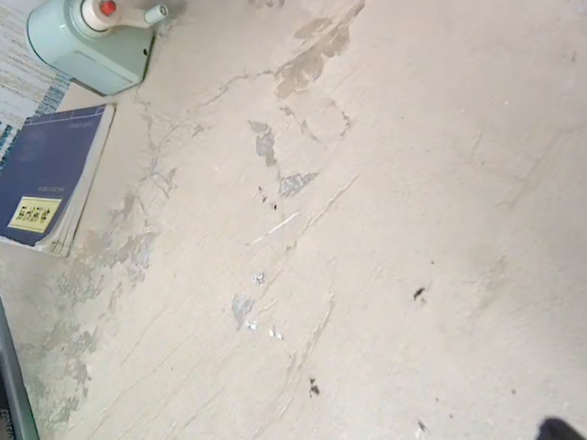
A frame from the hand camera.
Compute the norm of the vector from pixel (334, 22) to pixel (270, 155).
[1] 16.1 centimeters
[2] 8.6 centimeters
2
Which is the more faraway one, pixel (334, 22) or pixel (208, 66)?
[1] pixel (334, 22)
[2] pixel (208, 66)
2
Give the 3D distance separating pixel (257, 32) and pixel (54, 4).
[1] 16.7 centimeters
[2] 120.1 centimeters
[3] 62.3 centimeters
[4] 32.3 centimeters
1
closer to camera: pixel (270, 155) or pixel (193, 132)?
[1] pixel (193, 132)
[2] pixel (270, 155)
2
